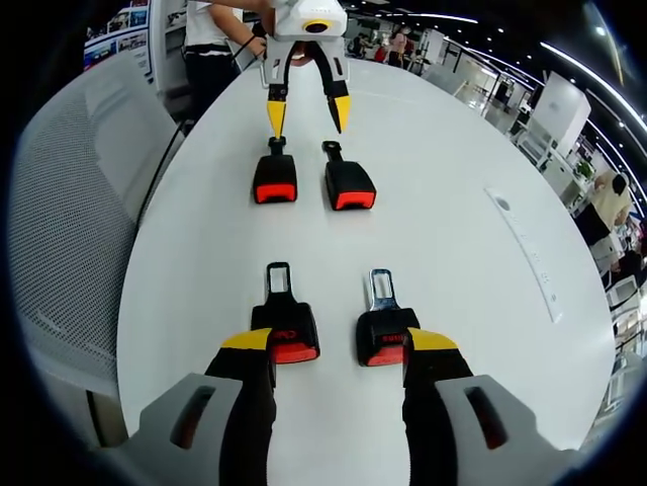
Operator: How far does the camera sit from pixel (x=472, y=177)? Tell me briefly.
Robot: 36.7 cm, roughly.
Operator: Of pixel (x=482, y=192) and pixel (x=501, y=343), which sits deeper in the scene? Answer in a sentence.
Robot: Pixel (x=482, y=192), it's more distant.
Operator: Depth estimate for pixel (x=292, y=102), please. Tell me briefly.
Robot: Approximately 45.6 cm.
